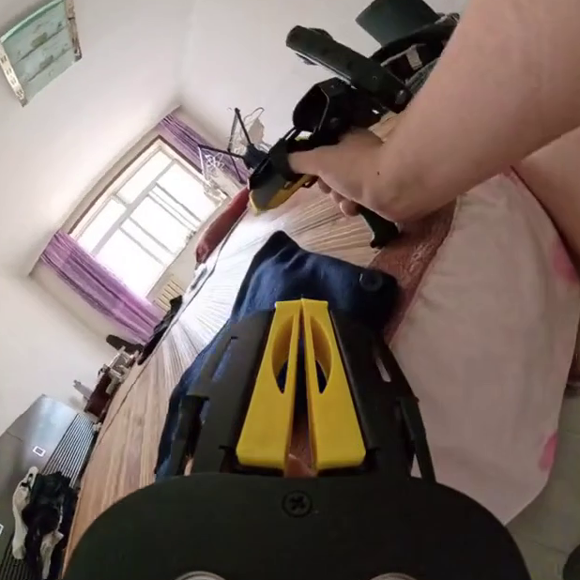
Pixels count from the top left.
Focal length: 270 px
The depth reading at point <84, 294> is 3.93 meters.
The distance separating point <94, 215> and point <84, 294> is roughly 1.49 meters.
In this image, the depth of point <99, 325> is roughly 4.16 meters.
